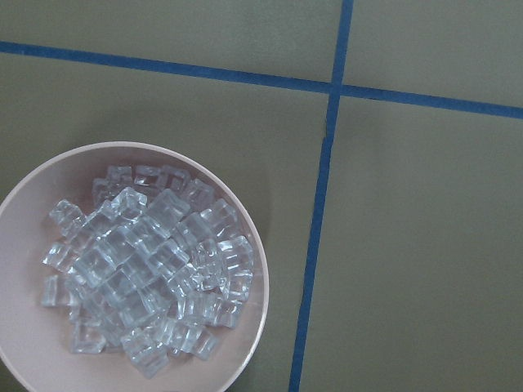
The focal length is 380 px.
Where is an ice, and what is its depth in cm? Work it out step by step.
Location: (57, 296)
Edge pixels: (59, 275), (59, 305)
Span in the image = 305 - 275 = 30 px
Real span ≈ 2.5 cm
Depth = focal length · real span / span in the image = 380 · 2.5 / 30 = 31.7 cm
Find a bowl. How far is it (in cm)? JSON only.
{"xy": [35, 331], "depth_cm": 29.9}
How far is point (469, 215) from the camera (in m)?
0.356
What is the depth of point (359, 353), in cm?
36.4
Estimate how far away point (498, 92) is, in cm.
35.0
